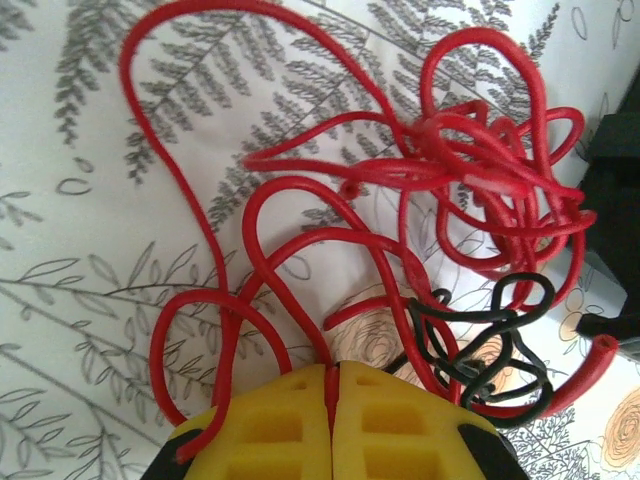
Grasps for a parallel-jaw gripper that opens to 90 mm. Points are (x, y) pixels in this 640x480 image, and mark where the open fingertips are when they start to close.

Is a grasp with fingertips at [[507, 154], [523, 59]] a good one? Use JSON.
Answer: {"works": false, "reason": "slips"}

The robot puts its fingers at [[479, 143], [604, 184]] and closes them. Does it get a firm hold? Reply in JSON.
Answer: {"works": false, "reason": "slips"}

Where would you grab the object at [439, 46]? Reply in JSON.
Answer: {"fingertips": [[353, 41], [551, 84]]}

